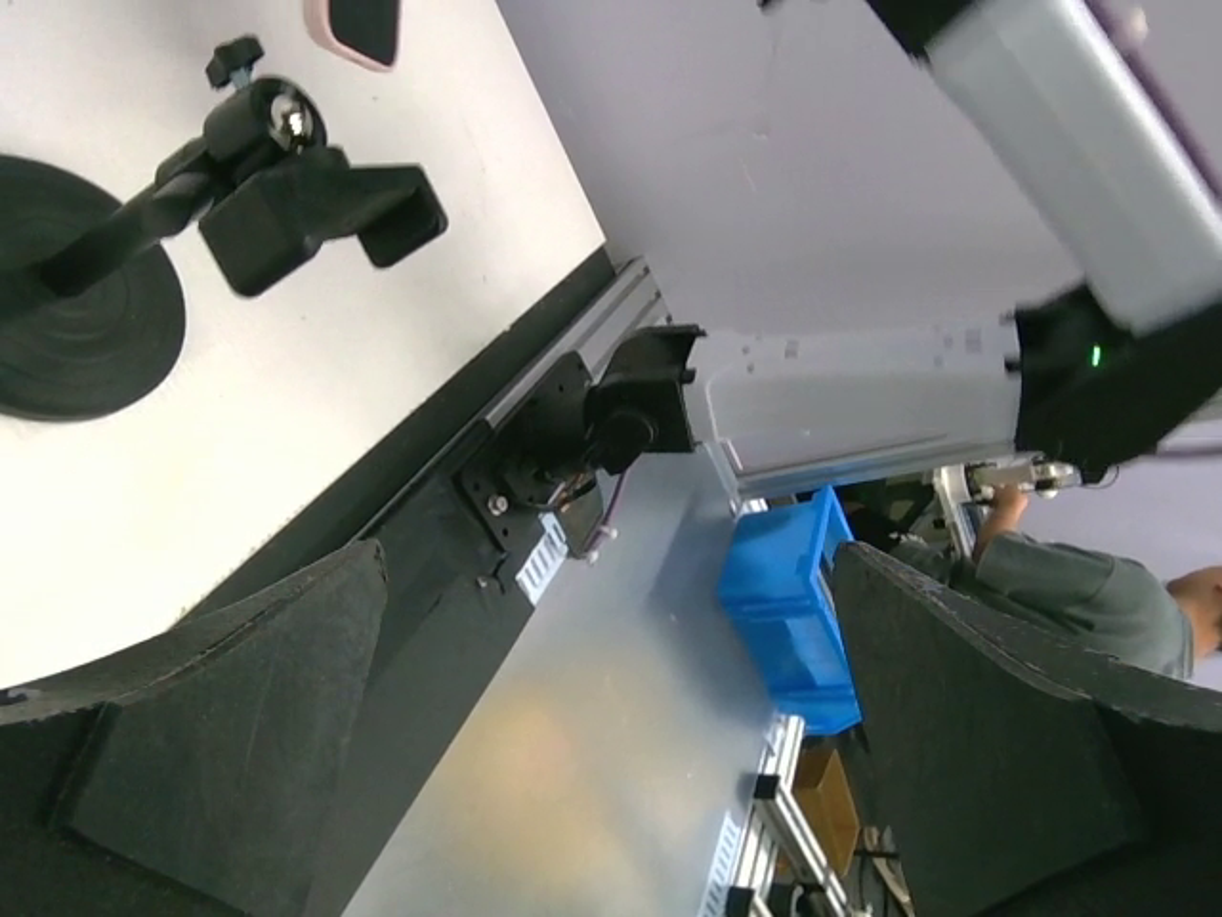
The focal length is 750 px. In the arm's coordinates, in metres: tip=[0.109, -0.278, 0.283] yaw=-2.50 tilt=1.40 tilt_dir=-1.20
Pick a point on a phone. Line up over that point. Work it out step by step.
Phone: pixel (358, 29)
Going straight down, the gripper lands at: (26, 651)
Gap right in the picture ≈ 0.022 m
Gap up in the picture ≈ 0.282 m
Picture right, in the arm's axes = (cos(yaw), sin(yaw)) = (cos(-2.50), sin(-2.50)) = (-0.801, -0.598)
Picture up, in the arm's axes = (-sin(yaw), cos(yaw)) = (0.598, -0.801)
Move = gap right × picture right + gap up × picture up = 0.022 × (-0.801, -0.598) + 0.282 × (0.598, -0.801) = (0.151, -0.239) m
Goal = tip + move = (0.109, -0.278) + (0.151, -0.239) = (0.260, -0.517) m
Length of the move = √(0.151² + (-0.239)²) = 0.283 m
Lined up before moving (within 0.02 m)? 0.283 ≥ 0.02, so no
